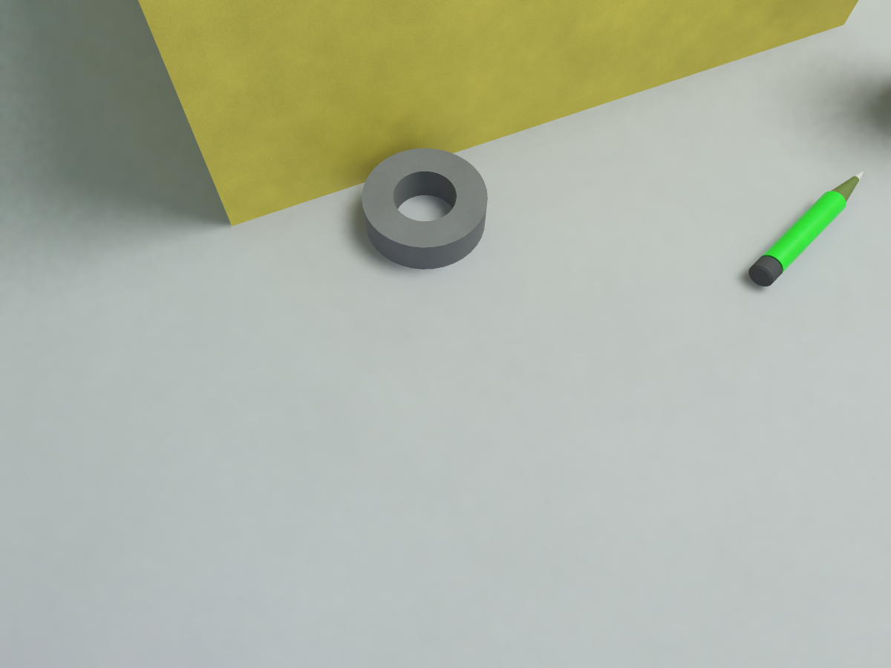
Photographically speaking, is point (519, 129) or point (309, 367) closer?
point (309, 367)

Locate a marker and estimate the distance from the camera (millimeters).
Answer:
[802, 234], 353 millimeters

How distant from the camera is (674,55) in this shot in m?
0.402

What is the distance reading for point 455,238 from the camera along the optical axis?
0.341 m

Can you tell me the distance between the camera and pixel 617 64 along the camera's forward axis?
388 mm

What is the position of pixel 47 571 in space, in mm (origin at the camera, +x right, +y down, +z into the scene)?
(-161, 96, 284)

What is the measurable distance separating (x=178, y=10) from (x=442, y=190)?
15.4 cm

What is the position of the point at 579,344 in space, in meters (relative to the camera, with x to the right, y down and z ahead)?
(0.064, 0.005, 0.337)

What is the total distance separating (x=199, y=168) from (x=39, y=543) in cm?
20.4

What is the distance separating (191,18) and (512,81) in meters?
0.165

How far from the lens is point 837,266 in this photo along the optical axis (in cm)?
36.0

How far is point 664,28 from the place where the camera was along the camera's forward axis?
38.0 cm

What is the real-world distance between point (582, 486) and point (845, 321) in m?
0.160

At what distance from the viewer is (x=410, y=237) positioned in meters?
0.341

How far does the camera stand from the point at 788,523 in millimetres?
298

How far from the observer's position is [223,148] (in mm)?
321

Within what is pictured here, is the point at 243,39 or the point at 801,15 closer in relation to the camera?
the point at 243,39

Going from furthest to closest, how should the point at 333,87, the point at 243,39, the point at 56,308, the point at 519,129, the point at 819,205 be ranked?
1. the point at 519,129
2. the point at 819,205
3. the point at 56,308
4. the point at 333,87
5. the point at 243,39
